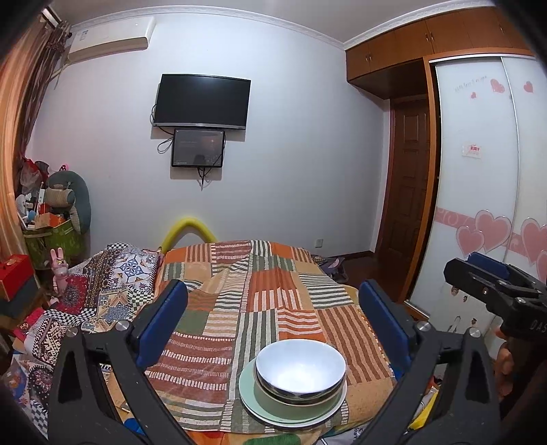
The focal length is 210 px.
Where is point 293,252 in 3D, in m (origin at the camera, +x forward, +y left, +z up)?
(1.048, -0.095, -0.154)

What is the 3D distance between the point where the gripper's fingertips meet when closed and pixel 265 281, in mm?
626

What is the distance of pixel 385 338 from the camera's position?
0.079 m

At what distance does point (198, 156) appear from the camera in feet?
4.680

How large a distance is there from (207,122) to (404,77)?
180.1cm

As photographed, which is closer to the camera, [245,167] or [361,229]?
[245,167]

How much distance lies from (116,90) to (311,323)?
1.979m

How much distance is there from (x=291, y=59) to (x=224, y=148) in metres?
1.099

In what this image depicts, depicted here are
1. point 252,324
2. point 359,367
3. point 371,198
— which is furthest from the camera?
point 371,198

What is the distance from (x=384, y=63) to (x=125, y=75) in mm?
2201

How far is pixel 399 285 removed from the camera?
1813mm

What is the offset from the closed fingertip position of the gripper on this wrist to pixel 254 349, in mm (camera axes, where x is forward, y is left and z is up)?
(270, 43, -248)

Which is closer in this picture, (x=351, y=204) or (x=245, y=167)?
(x=245, y=167)

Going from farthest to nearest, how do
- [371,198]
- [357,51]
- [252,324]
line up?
[371,198], [357,51], [252,324]

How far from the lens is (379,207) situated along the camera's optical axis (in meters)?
2.339

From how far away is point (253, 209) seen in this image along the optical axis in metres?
1.773

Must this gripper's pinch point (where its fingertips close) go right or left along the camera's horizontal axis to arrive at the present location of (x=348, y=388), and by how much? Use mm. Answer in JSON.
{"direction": "right", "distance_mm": 138}

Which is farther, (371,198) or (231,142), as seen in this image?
(371,198)

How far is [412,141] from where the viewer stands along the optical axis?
1798 mm

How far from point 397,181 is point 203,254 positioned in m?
2.154

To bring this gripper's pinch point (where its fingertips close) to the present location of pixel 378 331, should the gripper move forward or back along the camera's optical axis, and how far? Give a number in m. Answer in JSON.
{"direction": "back", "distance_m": 0.044}

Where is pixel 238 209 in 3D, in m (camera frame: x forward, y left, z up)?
(1.723, 0.297, 0.097)

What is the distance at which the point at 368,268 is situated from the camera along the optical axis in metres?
2.194

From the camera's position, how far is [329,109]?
5.960 ft

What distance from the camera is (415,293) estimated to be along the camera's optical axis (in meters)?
1.275

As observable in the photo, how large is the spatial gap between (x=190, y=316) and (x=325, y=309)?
0.385m

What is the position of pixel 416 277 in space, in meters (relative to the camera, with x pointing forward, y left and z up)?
(1.283, -1.074, -0.421)
